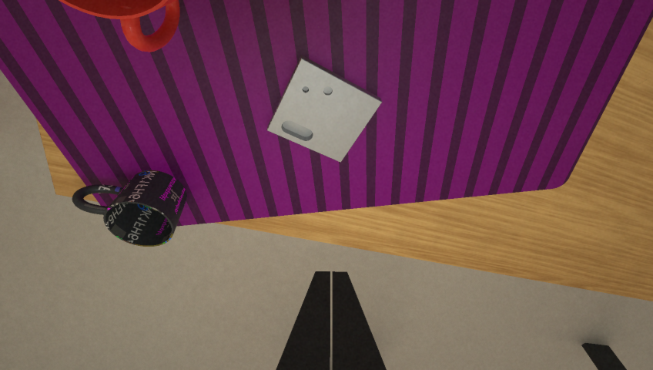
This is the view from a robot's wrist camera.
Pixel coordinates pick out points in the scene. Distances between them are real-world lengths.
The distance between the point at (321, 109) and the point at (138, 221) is 10.4 in.
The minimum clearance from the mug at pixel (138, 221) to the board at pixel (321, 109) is 5.4 in.
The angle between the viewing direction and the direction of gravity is 39 deg.
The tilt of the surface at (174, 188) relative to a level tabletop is 87 deg.
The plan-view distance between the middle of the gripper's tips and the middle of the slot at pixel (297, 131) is 2.0 in.
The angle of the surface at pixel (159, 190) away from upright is 2 deg.
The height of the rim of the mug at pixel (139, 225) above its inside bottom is 2.2 in.
